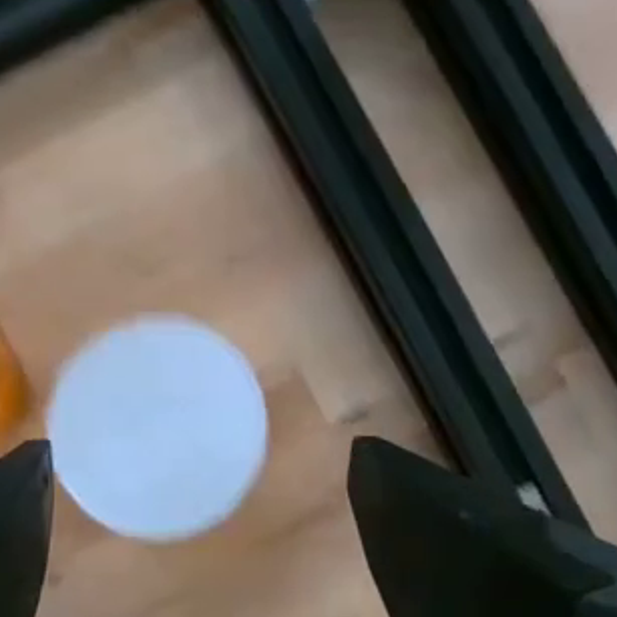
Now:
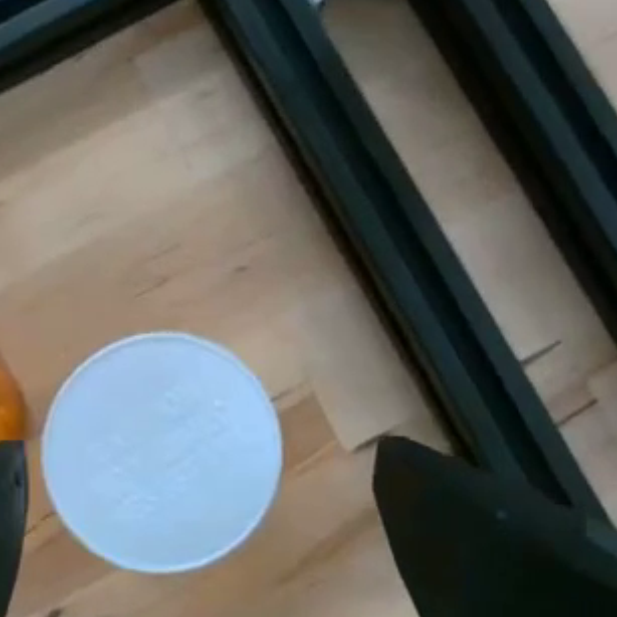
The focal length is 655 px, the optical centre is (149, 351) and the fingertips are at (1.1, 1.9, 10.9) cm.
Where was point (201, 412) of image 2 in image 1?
[194, 394]
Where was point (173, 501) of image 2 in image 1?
[169, 472]
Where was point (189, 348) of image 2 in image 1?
[185, 335]
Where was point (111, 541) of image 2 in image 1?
[110, 509]
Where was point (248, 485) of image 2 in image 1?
[234, 459]
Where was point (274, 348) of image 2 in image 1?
[262, 328]
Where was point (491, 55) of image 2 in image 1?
[474, 51]
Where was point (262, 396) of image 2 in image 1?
[249, 376]
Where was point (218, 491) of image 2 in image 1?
[207, 465]
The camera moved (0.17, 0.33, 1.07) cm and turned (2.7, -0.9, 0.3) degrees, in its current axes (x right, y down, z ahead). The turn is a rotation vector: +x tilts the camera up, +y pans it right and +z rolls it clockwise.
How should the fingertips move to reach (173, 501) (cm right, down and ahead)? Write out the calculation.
Match in image 1: (169, 472)
Lens distortion: small
Corrected for the turn = (169, 472) rotated by (-2.7, 0.9, -0.3) degrees = (180, 504)
Parallax in x = 180 - 173 = 7 px, too small to triangulate
Depth: about 11.3 cm
Right of the camera = (x - centre x) * depth / focal length = (173 - 149) * 11.3 / 655 = 0.4 cm
Down from the camera = (y - centre y) * depth / focal length = (501 - 351) * 11.3 / 655 = 2.6 cm
From the fingertips = (right, down, depth) - fingertips = (0.4, 2.6, 11.3) - (1.1, 1.9, 10.9) = (-0.7, 0.7, 0.4) cm
Would the fingertips close on that exact spot? yes
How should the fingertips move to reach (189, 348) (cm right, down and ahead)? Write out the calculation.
Match in image 1: (185, 335)
Lens distortion: small
Corrected for the turn = (185, 335) rotated by (-2.7, 0.9, -0.3) degrees = (195, 366)
Parallax in y = 366 - 348 = 18 px
Pixels from centre = 366 - 351 = 15 px
Depth = (focal length * move down - pixels from centre * move ahead) / parallax = (655 * 0.33 - 15 * 1.07) / 18 = (216.15 - 16.05) / 18 = 200.1 / 18 = 11.1 cm
Right of the camera = (x - centre x) * depth / focal length = (189 - 149) * 11.1 / 655 = 0.7 cm
Down from the camera = (y - centre y) * depth / focal length = (348 - 351) * 11.1 / 655 = -0.1 cm
From the fingertips = (right, down, depth) - fingertips = (0.7, -0.1, 11.1) - (1.1, 1.9, 10.9) = (-0.4, -2.0, 0.2) cm
Would the fingertips close on that exact spot? maybe
